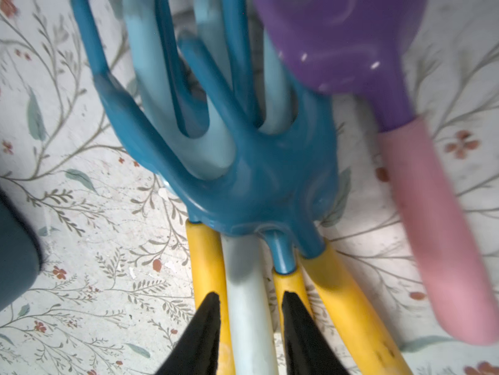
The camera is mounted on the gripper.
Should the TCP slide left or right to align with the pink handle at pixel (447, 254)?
right

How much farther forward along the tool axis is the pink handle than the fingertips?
1.0 cm

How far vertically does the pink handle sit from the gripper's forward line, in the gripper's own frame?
up by 1.9 cm

